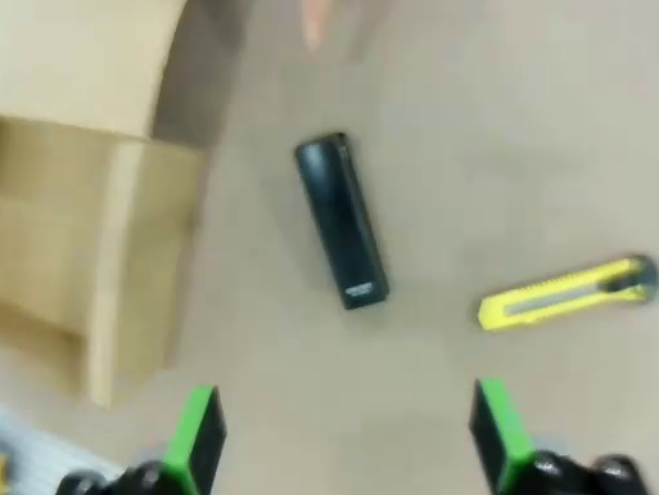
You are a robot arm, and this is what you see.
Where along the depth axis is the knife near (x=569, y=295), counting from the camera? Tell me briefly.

Close to 30.5 centimetres.

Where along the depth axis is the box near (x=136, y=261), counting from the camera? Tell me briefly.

Close to 28.4 centimetres.

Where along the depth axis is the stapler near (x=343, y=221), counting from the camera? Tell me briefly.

Close to 28.3 centimetres.

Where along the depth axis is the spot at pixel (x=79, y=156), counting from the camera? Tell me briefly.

Close to 35.5 centimetres.

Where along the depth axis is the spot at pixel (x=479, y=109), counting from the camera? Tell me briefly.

Close to 30.4 centimetres.

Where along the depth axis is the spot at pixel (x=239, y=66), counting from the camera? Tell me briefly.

Close to 32.7 centimetres.

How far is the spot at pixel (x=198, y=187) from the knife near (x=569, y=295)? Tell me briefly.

It comes to 28.6 centimetres.

